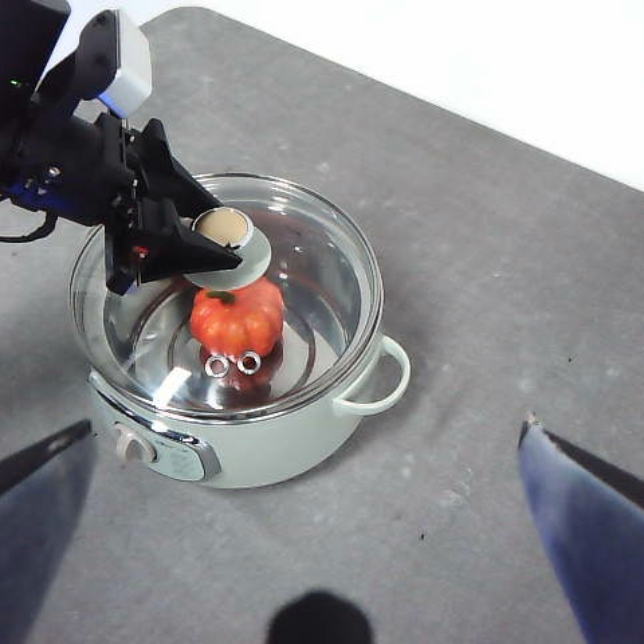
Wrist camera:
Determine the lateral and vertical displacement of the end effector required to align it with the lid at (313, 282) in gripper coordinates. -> 0.2 in right, 3.8 in down
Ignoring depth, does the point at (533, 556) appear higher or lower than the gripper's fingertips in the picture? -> Lower
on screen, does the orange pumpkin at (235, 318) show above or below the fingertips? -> Above
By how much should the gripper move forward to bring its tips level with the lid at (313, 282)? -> 16.5 in
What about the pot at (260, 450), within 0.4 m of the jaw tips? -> Yes
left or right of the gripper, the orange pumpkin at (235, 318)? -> Left
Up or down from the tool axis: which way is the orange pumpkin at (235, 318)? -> Down
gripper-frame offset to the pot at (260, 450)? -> 1.4 in left, 6.9 in down, 10.3 in forward
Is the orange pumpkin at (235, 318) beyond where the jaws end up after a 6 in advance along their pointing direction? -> Yes
